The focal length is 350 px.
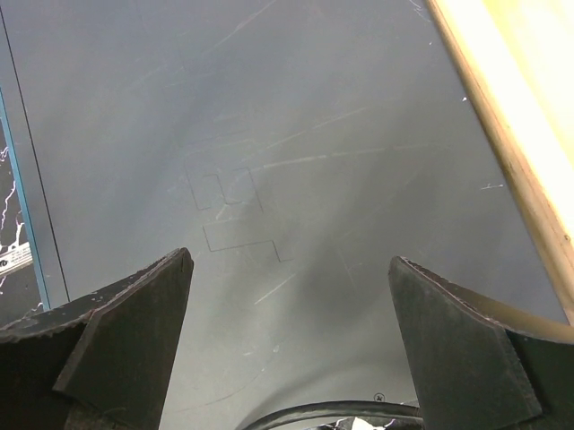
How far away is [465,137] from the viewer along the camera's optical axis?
188 millimetres

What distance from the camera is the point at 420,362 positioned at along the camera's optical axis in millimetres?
113

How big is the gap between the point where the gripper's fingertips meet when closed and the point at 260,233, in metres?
0.059

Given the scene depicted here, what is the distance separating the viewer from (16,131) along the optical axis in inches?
9.70

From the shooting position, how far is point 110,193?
227 millimetres

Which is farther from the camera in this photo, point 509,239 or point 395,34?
point 395,34

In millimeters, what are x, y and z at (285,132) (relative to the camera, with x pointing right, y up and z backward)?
(-3, 51, -208)

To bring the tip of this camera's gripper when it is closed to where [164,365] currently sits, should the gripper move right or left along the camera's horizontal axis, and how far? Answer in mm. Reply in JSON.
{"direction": "left", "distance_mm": 41}

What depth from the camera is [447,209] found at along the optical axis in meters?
0.186

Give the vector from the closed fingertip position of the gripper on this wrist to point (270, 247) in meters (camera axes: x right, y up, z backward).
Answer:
(-0.010, 0.003, -0.054)

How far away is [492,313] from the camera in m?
0.083

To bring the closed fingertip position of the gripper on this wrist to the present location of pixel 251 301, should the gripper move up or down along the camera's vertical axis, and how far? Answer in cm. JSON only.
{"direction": "down", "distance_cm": 2.8}

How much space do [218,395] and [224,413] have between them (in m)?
0.010

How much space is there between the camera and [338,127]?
0.663 feet

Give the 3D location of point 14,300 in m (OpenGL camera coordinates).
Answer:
(-0.227, -0.067, -0.286)

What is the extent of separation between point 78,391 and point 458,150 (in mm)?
192

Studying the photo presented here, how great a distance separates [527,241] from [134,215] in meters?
0.225

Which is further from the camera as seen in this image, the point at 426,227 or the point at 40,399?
the point at 426,227

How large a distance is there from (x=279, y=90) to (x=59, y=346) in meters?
0.181

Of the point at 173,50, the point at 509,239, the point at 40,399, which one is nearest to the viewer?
the point at 40,399

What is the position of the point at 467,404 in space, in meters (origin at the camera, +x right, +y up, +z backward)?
(0.042, -0.044, -0.082)

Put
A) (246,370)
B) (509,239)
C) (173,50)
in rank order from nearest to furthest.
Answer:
1. (509,239)
2. (246,370)
3. (173,50)

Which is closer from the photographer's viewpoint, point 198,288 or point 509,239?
point 509,239

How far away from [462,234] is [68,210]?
0.799 feet

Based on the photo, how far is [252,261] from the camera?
0.671 ft

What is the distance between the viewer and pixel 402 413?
159 millimetres

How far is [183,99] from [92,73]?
0.239ft
